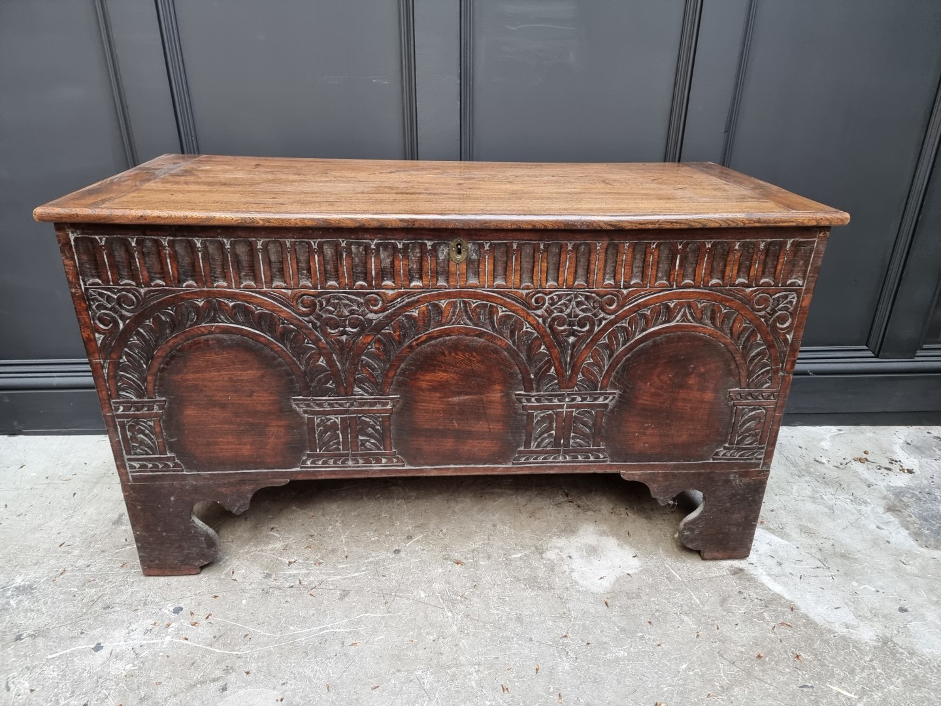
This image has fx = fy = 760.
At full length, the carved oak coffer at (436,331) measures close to 111cm.
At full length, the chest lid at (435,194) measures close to 124cm.
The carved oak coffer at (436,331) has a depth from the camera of 117cm.
